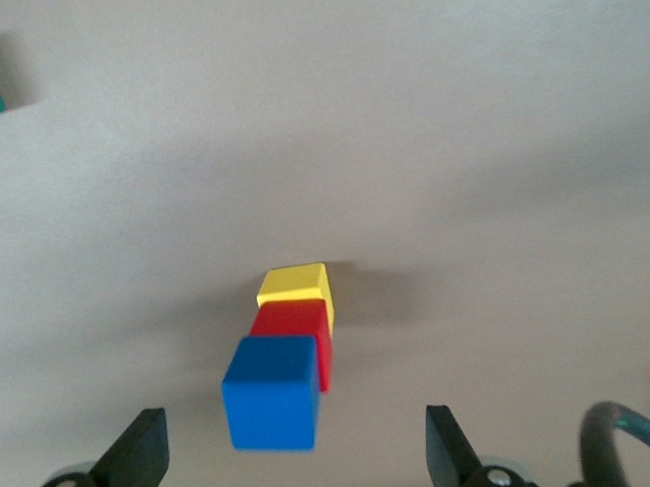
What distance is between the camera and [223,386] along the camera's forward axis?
0.797 ft

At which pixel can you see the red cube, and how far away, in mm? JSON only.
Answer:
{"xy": [294, 322], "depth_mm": 299}

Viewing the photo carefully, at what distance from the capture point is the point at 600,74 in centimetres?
30.5

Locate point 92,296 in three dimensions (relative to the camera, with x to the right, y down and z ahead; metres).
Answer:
(-0.214, 0.049, 0.402)

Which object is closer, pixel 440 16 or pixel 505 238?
pixel 440 16

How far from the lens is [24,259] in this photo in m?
0.393

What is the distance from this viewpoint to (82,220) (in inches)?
14.75

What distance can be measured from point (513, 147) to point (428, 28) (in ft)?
0.343

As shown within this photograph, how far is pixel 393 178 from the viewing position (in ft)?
1.121

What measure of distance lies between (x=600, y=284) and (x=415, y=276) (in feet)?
0.499

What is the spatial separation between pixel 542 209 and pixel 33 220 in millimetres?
424

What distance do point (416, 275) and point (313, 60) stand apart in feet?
0.612

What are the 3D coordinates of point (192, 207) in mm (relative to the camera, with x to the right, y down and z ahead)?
(-109, -30, 363)

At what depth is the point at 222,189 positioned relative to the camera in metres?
0.355

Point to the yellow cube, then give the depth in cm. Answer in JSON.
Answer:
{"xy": [296, 283], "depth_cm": 34.3}

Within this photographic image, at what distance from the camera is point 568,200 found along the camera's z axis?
0.337 metres

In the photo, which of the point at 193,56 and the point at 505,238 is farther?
the point at 505,238

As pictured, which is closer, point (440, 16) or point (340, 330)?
point (440, 16)

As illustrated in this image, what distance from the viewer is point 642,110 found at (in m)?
0.311
